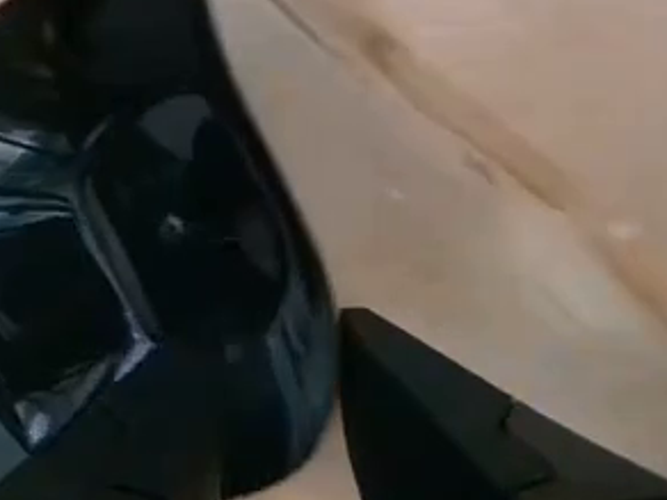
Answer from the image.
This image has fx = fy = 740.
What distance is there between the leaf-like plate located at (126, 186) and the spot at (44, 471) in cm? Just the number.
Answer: 6.3
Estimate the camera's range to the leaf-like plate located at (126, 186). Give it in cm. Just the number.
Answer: 11.5
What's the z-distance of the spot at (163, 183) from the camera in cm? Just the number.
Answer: 11.3
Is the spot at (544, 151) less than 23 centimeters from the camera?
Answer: yes
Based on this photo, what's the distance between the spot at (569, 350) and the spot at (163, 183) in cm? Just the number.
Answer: 6.4
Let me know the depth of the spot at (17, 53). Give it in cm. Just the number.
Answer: 11.2
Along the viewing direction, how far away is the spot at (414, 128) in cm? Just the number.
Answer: 10.8
